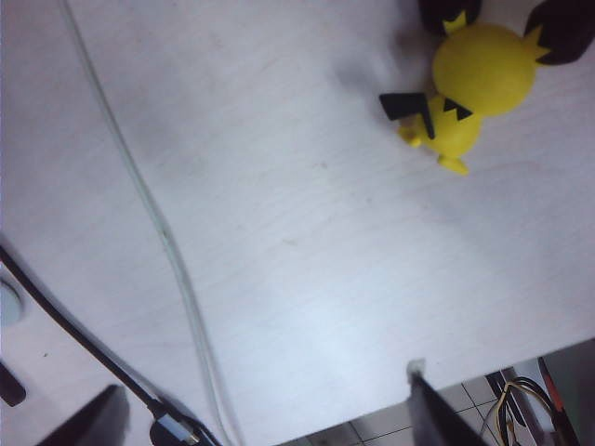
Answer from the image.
| farther from viewpoint the surface at (292, 279) vs the surface at (364, 125) | the surface at (292, 279) |
| farther from viewpoint the surface at (305, 100) vs the surface at (178, 395) | the surface at (178, 395) |
| farther from viewpoint the surface at (492, 57) vs the surface at (192, 126) | the surface at (192, 126) |
| viewer distance to the surface at (137, 349) | 25 centimetres |
